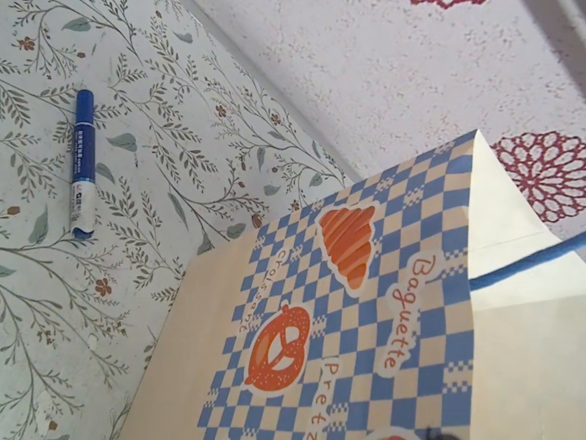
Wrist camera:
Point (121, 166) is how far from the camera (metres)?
0.410 m.
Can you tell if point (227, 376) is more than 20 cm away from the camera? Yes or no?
Yes.
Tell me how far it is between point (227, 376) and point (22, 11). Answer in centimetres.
34.7 cm.
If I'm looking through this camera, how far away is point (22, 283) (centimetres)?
31.9 cm.
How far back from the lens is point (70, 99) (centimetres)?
38.8 cm.
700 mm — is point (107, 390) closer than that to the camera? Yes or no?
Yes.
